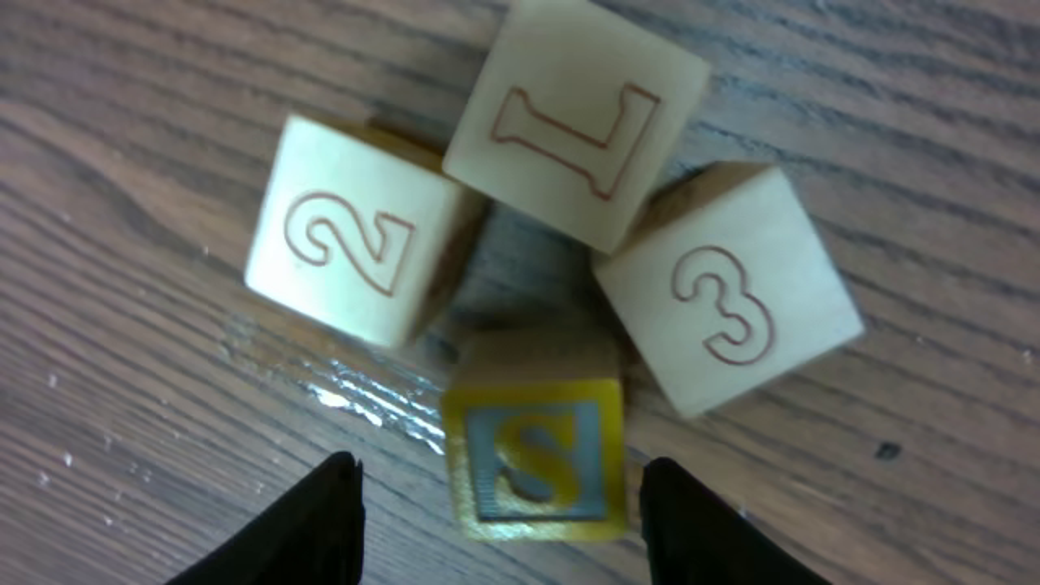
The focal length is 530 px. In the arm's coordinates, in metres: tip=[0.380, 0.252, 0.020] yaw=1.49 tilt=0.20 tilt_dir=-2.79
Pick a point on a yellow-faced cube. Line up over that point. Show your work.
Yellow-faced cube: at (532, 398)
Spot straight below the gripper: (514, 483)
Error right in the picture: about 0.003 m
Error up in the picture: about 0.019 m
Picture right, in the arm's axes = (cos(yaw), sin(yaw)) = (cos(1.49), sin(1.49)) = (0.081, 0.997)
Picture up, in the arm's axes = (-sin(yaw), cos(yaw)) = (-0.997, 0.081)
Move = error right * picture right + error up * picture up = 0.003 * (0.081, 0.997) + 0.019 * (-0.997, 0.081) = (-0.019, 0.005) m
Goal = tip + move = (0.380, 0.252) + (-0.019, 0.005) = (0.361, 0.257) m
Length of the move = sqrt((-0.019)^2 + 0.005^2) = 0.01965 m
Lined up before moving (within 0.02 m)? 0.01965 < 0.02, so yes
